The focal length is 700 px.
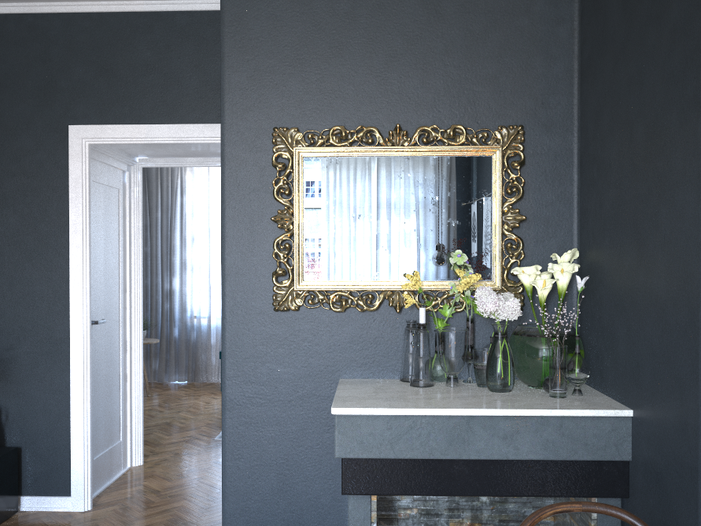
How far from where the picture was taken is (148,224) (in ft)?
28.7

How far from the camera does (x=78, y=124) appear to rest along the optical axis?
13.6 feet

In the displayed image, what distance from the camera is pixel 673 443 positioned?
6.51ft

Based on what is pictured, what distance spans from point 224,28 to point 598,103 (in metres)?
1.55

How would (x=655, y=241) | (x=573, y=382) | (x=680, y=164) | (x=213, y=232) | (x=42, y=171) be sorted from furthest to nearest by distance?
1. (x=213, y=232)
2. (x=42, y=171)
3. (x=573, y=382)
4. (x=655, y=241)
5. (x=680, y=164)

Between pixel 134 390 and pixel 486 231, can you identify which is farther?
pixel 134 390

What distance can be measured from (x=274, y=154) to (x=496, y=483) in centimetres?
156

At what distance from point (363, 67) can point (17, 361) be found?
108 inches

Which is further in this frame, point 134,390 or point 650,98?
point 134,390

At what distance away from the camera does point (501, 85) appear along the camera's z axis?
2927 millimetres

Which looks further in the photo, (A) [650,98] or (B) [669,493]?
(A) [650,98]

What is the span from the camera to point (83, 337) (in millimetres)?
4091

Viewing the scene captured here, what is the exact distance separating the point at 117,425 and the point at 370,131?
3.02m

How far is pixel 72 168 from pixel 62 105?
387 mm

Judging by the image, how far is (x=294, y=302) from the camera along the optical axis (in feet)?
9.60

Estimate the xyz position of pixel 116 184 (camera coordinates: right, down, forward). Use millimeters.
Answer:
(-1607, -538, 4796)

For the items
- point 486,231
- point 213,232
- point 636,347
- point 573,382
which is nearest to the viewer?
point 636,347

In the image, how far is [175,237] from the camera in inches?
344

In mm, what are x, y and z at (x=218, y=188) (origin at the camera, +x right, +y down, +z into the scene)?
(-1638, -920, 8650)

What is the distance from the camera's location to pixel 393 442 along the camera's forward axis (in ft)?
7.64

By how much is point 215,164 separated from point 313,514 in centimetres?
288

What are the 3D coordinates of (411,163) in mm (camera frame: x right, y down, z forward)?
(255, -414, 2915)

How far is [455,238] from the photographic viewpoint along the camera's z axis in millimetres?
2908
